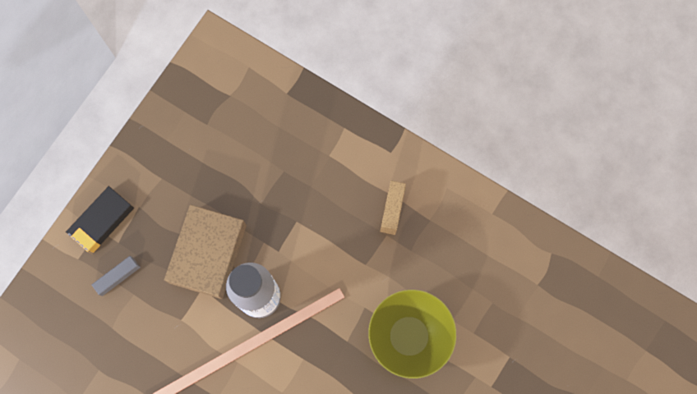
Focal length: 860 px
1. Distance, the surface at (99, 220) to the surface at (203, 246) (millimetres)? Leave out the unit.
121
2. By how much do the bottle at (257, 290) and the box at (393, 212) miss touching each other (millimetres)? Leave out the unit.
128
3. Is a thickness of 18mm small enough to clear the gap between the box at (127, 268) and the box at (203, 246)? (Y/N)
Y
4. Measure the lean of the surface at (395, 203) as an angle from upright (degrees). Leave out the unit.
90
